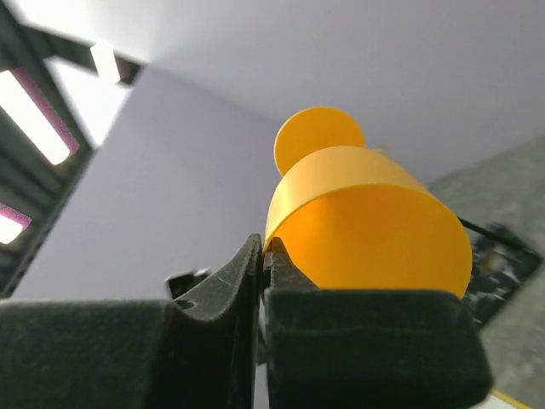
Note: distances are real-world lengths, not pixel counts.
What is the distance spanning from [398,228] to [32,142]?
11.757 feet

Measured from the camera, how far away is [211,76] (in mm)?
877

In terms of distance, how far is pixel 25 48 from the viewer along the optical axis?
2.466 m

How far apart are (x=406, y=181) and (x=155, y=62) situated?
95.0 cm

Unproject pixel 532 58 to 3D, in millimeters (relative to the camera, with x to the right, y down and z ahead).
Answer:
(400, -226, 522)

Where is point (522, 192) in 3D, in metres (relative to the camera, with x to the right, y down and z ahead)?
(0.474, -0.019, 0.645)

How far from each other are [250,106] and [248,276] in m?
0.898

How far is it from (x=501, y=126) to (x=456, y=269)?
688 millimetres

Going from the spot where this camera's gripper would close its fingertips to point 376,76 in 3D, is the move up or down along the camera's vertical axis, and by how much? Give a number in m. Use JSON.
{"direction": "up", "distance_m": 0.271}

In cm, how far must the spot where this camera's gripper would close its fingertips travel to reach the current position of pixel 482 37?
56.1

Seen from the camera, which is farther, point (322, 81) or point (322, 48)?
point (322, 81)

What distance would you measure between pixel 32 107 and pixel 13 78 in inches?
10.73

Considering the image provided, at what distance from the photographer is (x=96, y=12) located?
2.621ft

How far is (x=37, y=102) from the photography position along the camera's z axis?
2730 millimetres

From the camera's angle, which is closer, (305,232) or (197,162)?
(305,232)

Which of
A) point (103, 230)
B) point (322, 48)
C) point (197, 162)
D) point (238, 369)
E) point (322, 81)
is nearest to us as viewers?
point (238, 369)

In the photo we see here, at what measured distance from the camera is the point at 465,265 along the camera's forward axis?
0.443 feet

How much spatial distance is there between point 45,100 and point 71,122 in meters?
0.425

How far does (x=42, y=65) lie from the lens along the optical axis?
8.681ft

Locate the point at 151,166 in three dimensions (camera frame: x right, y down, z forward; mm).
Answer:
(-328, -91, 857)

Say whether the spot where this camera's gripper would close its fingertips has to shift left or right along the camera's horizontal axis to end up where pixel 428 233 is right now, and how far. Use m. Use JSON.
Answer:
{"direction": "right", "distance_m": 0.074}

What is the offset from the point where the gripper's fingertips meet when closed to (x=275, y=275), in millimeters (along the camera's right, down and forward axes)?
(2, 4, -54)

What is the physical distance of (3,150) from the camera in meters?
2.765

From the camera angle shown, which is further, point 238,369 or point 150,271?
point 150,271

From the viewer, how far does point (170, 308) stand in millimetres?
33

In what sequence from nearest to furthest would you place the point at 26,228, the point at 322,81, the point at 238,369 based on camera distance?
the point at 238,369 < the point at 322,81 < the point at 26,228

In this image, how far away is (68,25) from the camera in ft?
2.944
